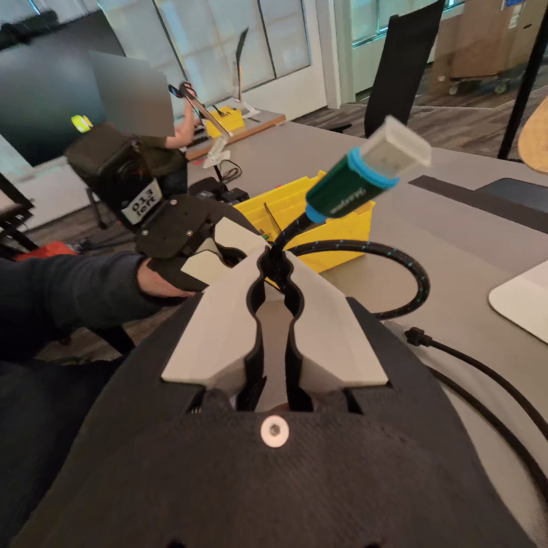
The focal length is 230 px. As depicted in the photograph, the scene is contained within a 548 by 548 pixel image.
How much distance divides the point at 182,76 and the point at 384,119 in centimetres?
428.9

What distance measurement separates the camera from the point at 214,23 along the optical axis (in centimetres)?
361.2

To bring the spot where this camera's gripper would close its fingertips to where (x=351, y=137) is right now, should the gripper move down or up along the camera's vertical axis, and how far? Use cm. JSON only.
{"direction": "up", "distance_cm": 56.2}

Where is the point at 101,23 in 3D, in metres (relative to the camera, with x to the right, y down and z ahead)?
(-1.785, -2.594, 2.378)

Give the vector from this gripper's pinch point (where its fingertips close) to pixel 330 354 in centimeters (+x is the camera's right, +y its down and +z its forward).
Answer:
(1.7, 4.0, -8.2)

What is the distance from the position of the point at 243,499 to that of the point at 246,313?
52 millimetres

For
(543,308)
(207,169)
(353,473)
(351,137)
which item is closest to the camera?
(353,473)

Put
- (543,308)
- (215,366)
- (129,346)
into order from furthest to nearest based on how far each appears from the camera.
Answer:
(129,346) > (543,308) > (215,366)

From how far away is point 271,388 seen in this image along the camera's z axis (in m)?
0.30

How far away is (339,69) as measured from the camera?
421.4 centimetres

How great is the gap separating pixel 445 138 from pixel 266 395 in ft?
9.68

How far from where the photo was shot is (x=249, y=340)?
0.245 ft

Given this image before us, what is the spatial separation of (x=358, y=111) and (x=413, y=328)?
477.0 centimetres

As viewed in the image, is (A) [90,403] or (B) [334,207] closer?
(B) [334,207]

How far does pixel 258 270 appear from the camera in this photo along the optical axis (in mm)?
111

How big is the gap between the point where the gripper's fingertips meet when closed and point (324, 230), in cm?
22.8

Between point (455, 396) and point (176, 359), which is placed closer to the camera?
point (176, 359)

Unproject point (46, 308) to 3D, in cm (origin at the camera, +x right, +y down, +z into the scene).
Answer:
(-31.5, 4.8, 31.8)

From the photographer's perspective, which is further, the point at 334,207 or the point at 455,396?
the point at 455,396

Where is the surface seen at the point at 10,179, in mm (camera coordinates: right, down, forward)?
(-4299, -1541, 3746)

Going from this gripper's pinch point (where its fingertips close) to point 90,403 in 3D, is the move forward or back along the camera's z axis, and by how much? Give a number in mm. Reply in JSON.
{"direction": "forward", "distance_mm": 136}

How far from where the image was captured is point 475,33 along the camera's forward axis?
2.56 m

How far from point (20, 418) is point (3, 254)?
2712mm

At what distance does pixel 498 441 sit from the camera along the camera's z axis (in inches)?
8.17

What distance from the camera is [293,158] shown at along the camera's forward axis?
987 mm

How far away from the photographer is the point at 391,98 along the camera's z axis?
101.1cm

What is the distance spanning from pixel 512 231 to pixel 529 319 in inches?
7.11
